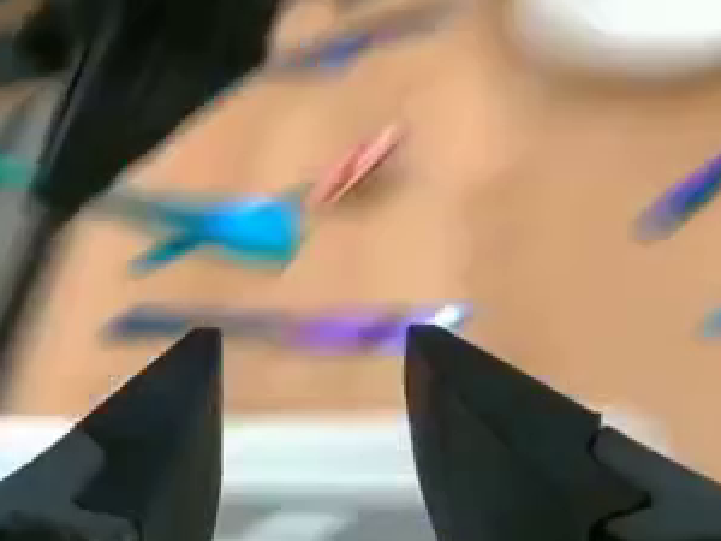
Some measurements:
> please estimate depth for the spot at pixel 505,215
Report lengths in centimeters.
I'd estimate 49.0 centimeters.
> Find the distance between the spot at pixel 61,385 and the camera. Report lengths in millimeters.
Depth: 491 millimeters.
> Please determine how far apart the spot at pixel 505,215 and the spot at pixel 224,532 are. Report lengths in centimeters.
Straight line: 24.7 centimeters.
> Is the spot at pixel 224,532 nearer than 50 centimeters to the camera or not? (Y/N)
Y
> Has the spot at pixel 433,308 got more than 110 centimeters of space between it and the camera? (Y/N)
N
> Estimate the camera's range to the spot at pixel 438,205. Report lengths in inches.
About 20.0 inches.
